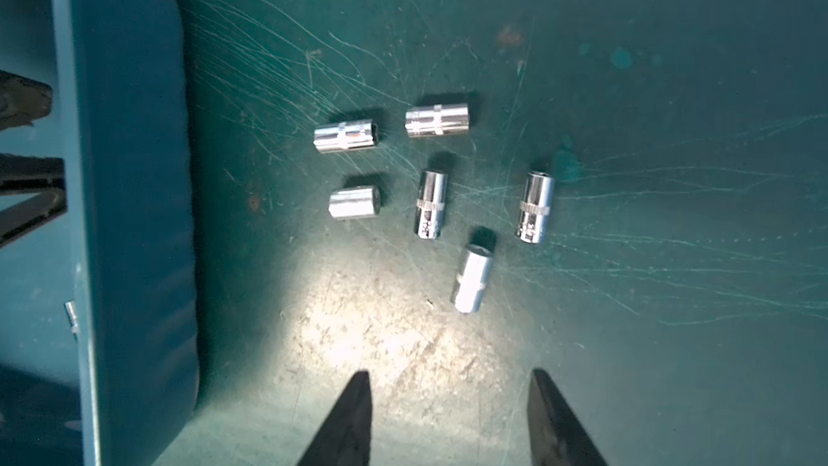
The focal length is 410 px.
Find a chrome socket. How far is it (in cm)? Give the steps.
Pixel: (356, 134)
Edge pixels: (314, 140), (377, 132)
Size in pixels = √((377 - 314)² + (140 - 132)²) = 64 px
True size ≈ 2.8 cm
Depth = focal length × true size / size in pixels = 410 × 2.8 / 64 = 17.9 cm
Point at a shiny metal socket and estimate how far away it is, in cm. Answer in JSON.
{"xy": [540, 183], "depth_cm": 16.5}
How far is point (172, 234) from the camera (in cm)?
17.5
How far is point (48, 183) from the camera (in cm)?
15.2
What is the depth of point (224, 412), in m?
0.204
